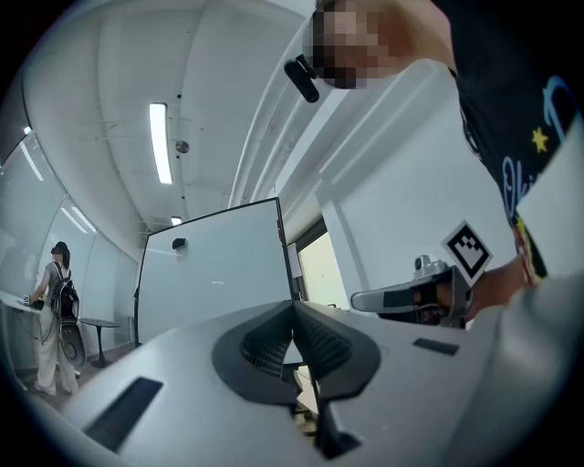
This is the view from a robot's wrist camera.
If you measured from the camera, how much farther would pixel (210, 188) be than pixel (221, 137)? A rough figure will do. Tell me briefly.
By about 75 cm.
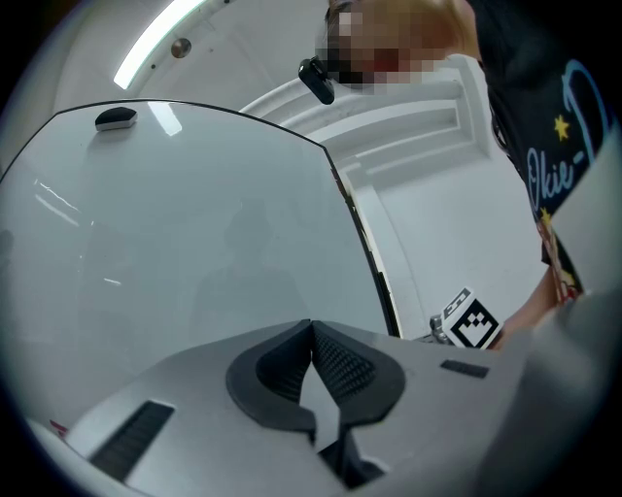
If you measured from the camera, how much farther would pixel (362, 120) be than pixel (266, 281)? A rough figure will do. Tell me briefly.
By about 48 cm.
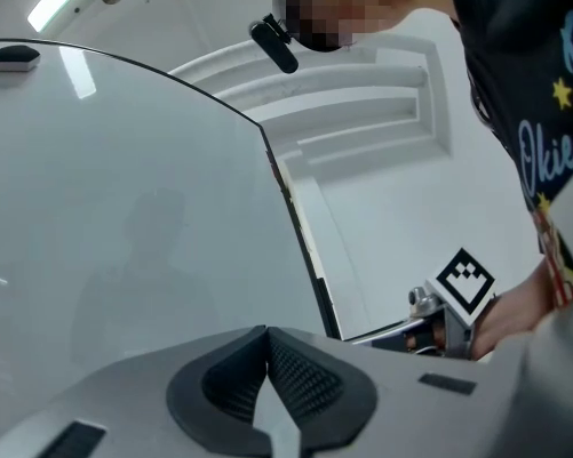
If you measured from the camera, how much farther would pixel (305, 296) be than pixel (212, 302)? A rough figure will do. Tell me briefly.
By about 14 cm.
